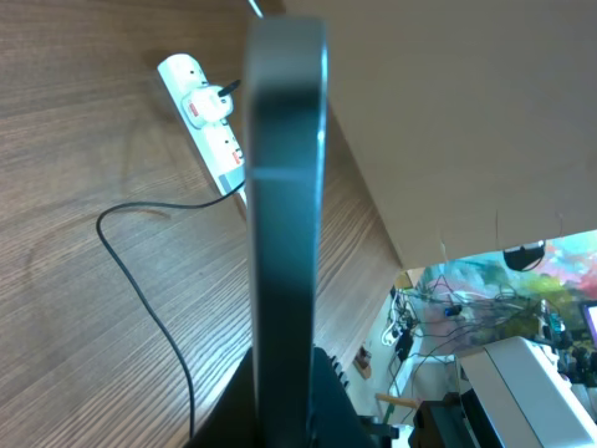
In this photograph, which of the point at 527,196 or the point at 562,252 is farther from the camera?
the point at 562,252

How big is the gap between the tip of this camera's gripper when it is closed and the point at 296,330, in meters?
0.042

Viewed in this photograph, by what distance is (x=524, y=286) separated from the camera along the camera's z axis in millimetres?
2244

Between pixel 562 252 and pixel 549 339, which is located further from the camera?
pixel 562 252

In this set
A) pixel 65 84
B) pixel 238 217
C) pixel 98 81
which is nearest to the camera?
pixel 65 84

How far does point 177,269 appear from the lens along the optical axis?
1.629ft

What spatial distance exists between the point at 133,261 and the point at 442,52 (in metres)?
0.640

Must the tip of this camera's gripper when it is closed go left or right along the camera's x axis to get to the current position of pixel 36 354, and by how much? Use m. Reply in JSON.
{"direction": "left", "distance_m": 0.237}

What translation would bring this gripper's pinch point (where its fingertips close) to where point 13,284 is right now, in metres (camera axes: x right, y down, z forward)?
(-0.258, 0.021, 0.263)

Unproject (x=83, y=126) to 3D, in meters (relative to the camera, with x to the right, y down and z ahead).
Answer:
(-0.243, -0.110, 0.446)

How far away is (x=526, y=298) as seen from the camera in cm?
223.3

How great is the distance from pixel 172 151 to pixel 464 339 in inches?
91.84

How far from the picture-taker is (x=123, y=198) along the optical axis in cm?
46.4

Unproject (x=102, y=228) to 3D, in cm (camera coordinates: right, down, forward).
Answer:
(-21.6, 0.5, 43.6)

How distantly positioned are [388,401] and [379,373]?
0.144 meters

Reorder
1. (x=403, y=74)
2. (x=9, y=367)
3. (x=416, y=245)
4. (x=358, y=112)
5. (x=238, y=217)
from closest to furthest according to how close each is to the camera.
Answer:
(x=9, y=367), (x=238, y=217), (x=403, y=74), (x=358, y=112), (x=416, y=245)

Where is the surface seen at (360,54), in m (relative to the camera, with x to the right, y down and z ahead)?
(0.123, -0.342, 0.814)

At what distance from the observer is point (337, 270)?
2.507ft

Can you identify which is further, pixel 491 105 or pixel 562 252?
pixel 562 252

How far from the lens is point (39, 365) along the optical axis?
359 millimetres

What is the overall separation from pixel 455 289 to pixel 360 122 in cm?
185.2

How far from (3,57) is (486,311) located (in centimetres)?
249.1

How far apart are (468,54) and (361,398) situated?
1743 millimetres

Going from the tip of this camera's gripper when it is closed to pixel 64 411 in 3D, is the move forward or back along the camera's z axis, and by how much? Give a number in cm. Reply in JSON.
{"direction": "forward", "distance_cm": 27.1}

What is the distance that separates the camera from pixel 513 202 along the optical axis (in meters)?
0.796

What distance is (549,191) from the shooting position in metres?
0.755

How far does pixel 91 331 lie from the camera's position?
0.402m
